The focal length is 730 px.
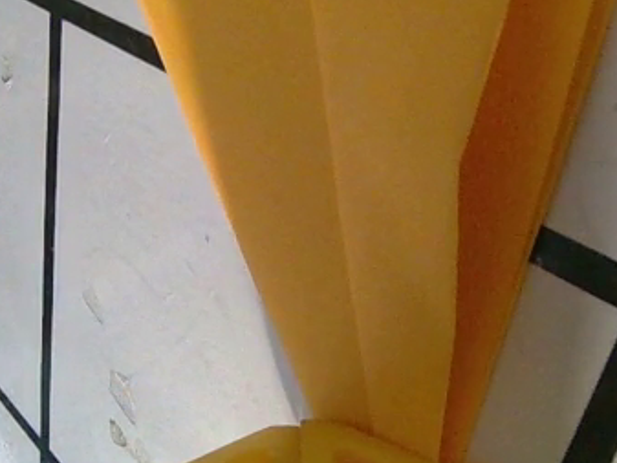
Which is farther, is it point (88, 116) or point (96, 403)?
point (96, 403)

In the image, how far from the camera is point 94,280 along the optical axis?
129 millimetres

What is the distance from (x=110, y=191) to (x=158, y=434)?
4.3 centimetres

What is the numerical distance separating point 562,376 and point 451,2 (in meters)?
0.036

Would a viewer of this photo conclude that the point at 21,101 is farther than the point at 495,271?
Yes

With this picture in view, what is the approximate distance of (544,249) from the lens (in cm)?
6.8

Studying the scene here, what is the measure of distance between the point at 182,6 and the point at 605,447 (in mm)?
67

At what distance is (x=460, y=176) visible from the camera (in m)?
0.069

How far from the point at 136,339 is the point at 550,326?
0.248ft

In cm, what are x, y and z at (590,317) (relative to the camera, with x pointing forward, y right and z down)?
(6.6, 2.5, 0.8)

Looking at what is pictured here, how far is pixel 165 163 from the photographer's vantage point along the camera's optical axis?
0.106m

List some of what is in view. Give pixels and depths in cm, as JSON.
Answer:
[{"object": "paper", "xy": [394, 6], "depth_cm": 6.8}]

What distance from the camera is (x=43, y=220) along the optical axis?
0.137 meters

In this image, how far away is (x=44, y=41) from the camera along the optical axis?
4.80 inches

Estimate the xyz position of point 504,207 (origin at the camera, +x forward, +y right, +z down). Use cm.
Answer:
(6.7, 1.8, -0.2)

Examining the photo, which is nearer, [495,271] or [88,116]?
[495,271]

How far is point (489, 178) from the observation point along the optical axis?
67 millimetres

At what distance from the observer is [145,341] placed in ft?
0.399
